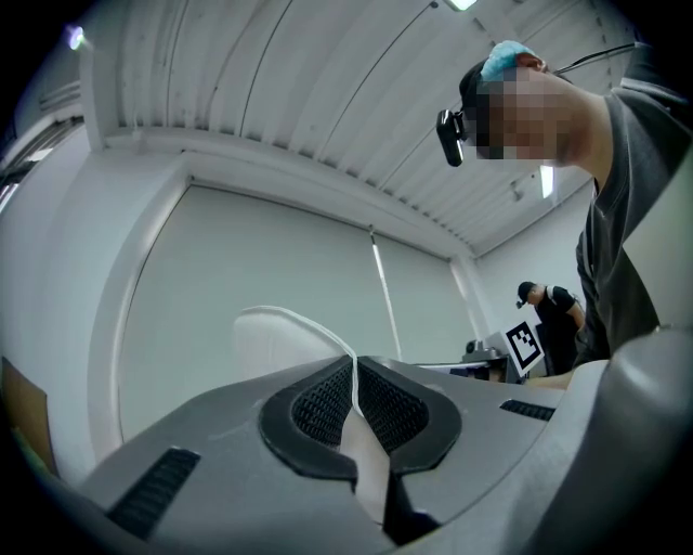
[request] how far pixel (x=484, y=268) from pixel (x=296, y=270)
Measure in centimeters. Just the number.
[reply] 344
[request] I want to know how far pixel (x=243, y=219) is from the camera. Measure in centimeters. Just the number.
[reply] 100
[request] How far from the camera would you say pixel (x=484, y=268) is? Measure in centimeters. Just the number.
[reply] 270
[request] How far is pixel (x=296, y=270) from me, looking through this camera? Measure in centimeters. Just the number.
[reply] 105
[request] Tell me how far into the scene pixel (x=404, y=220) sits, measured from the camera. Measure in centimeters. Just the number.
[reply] 178
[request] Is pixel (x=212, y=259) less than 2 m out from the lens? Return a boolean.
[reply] True
